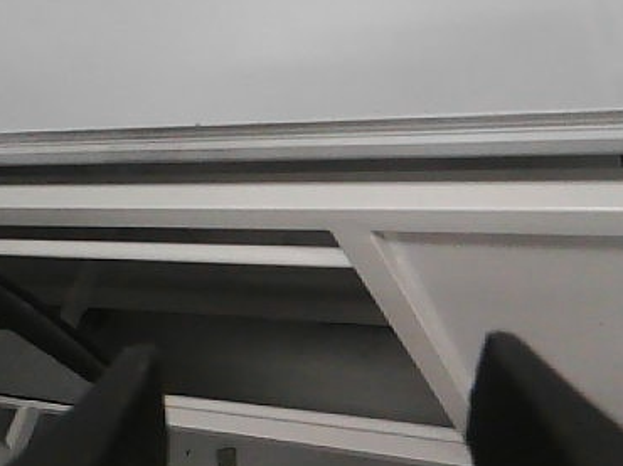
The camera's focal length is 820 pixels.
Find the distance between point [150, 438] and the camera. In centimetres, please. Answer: approximately 10.5 cm
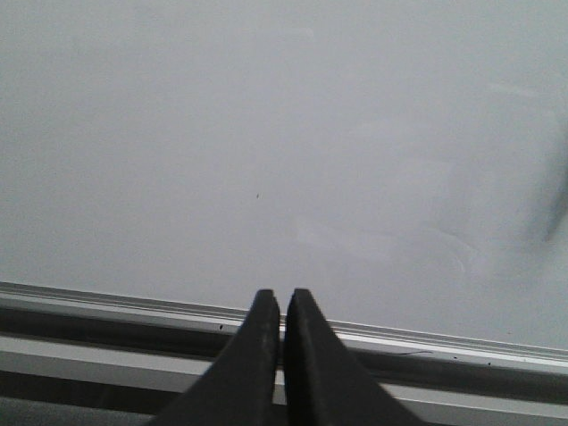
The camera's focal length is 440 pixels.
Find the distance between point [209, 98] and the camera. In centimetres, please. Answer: approximately 25.6 cm
